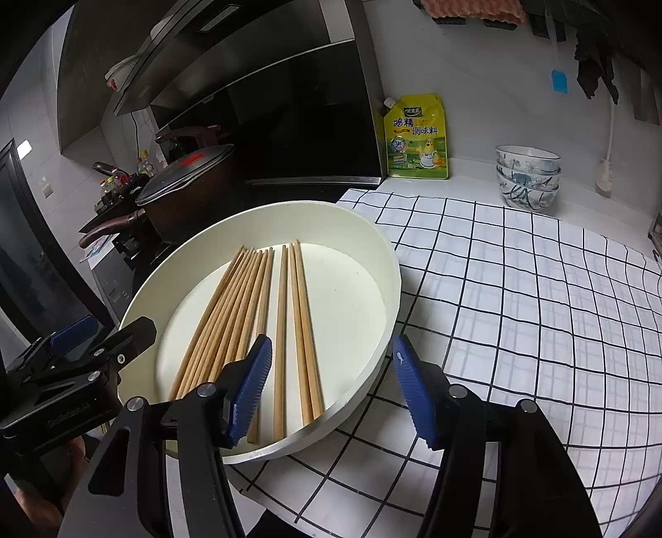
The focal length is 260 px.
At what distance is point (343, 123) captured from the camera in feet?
1.375

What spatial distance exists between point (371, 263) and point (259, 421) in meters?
0.174

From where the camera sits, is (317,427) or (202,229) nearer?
(317,427)

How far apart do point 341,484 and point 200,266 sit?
0.301 metres

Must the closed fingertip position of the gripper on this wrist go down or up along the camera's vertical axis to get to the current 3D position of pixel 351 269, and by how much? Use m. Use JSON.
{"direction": "up", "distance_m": 0.050}

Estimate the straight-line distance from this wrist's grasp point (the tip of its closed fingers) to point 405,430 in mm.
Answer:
100

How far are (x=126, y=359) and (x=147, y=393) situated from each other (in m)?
0.136

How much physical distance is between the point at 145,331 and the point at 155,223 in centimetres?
29.4

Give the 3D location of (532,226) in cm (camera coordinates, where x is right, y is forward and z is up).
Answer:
(28.5, 27.3, 7.8)

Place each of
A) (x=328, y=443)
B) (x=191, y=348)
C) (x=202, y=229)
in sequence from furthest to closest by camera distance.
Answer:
(x=202, y=229) > (x=191, y=348) > (x=328, y=443)

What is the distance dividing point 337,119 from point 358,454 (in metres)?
0.511

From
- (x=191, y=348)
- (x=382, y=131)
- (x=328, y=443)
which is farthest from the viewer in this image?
(x=382, y=131)

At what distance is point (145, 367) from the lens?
0.209 meters

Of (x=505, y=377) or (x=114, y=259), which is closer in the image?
(x=505, y=377)

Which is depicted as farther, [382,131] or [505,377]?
[382,131]

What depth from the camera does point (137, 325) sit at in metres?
0.115

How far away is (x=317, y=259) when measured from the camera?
0.961ft

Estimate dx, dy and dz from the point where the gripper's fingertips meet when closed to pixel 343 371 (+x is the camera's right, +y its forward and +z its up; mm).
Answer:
(7, 61, -34)

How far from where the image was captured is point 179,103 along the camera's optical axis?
1.786 feet

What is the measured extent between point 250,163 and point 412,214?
47.6 centimetres

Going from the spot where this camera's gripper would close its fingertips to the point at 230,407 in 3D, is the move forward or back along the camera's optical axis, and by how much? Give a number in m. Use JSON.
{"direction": "back", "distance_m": 0.061}

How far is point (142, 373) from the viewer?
19.8 centimetres

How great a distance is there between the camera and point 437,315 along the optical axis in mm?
233

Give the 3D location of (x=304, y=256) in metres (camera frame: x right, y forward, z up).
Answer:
(-0.033, 0.302, 0.031)

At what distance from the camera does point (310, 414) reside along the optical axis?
0.166 m

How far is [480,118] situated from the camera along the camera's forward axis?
339 mm

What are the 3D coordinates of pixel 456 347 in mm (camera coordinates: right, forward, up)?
(111, 204, -59)
